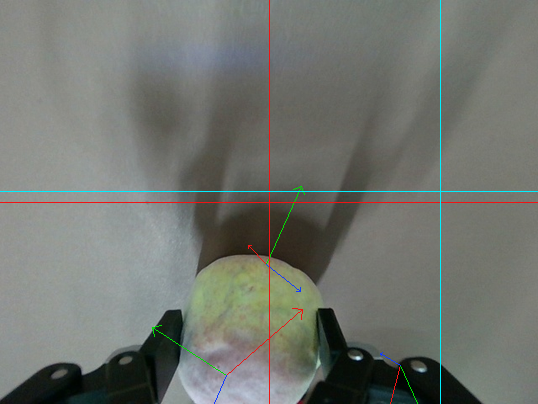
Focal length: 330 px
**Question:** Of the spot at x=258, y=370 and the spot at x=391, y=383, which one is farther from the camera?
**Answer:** spot at x=258, y=370

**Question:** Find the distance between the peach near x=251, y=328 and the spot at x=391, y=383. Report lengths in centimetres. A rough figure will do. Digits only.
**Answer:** 6

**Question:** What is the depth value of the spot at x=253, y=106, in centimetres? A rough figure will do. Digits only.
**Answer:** 14

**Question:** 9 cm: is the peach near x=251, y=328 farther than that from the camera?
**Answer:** yes

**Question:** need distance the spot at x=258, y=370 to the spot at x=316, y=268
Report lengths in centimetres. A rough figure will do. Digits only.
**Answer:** 7

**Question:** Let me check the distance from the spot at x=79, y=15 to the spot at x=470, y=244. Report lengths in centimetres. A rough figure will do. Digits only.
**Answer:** 21

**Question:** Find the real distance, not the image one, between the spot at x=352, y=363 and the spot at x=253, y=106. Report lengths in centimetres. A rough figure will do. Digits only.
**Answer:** 10

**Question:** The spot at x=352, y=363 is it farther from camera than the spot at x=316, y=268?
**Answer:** no

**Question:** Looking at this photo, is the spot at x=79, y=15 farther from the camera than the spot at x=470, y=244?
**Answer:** no

